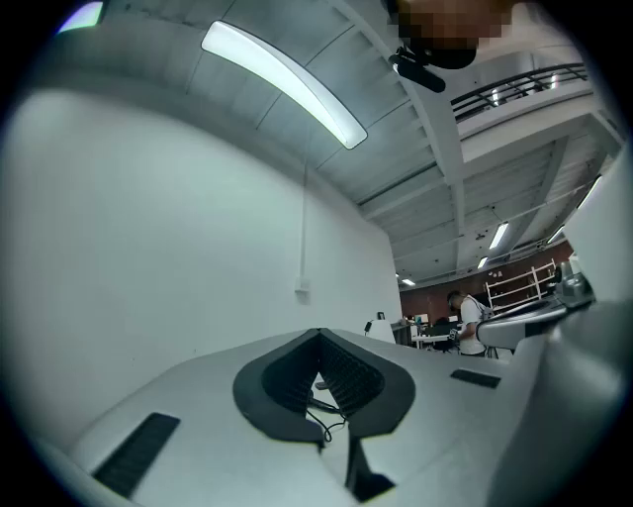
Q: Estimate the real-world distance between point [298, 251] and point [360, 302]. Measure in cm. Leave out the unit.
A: 77.2
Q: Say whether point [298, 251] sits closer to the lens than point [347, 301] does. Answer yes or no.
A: yes
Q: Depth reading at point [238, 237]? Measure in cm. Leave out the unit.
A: 72.9
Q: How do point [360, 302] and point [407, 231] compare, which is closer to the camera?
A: point [360, 302]
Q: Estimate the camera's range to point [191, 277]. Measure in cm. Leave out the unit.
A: 52.2
